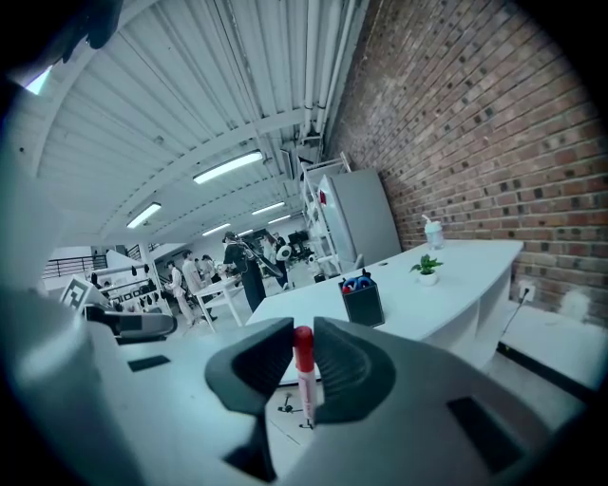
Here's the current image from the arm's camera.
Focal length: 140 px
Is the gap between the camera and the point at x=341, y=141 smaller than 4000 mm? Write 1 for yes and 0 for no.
1

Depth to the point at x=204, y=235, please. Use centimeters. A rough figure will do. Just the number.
390

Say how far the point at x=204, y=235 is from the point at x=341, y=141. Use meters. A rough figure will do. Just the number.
4.35

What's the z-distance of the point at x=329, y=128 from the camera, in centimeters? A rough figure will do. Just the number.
193

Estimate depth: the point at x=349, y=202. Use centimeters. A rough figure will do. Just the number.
124

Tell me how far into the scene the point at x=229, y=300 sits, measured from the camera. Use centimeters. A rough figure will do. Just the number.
169

